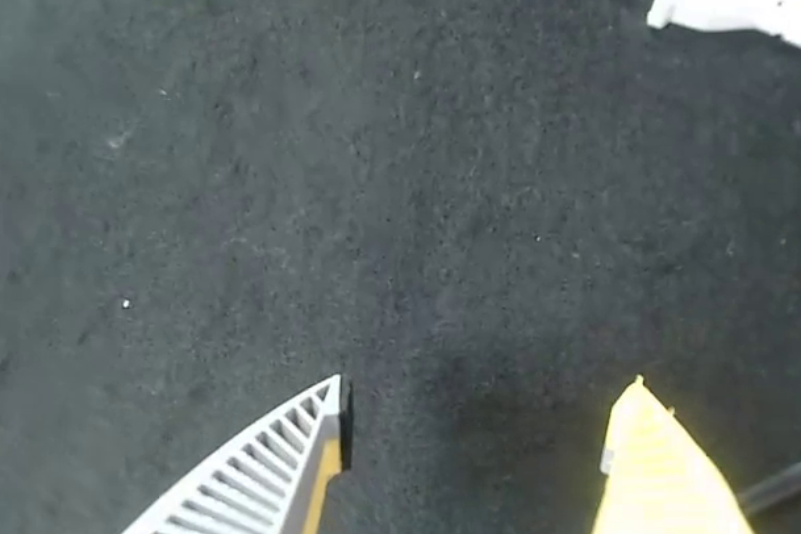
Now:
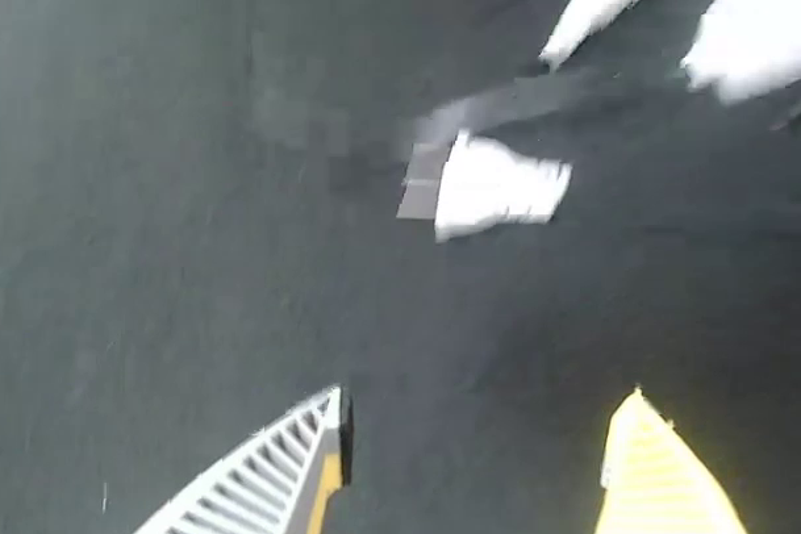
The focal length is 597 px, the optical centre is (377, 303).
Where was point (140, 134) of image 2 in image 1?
out of view
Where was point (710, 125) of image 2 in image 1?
out of view
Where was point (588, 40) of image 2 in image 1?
out of view
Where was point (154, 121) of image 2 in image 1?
out of view
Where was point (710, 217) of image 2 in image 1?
out of view
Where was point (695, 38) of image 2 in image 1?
out of view
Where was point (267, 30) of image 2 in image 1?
out of view
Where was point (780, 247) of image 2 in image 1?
out of view
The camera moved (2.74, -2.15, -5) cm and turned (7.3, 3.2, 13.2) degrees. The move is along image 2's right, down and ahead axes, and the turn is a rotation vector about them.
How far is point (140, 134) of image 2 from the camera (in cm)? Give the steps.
Same point in image 1: out of view, so can't triangulate
Depth by eye ≈ 24.6 cm
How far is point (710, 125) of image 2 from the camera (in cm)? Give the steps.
Same point in image 1: out of view, so can't triangulate
Depth by eye ≈ 18.8 cm
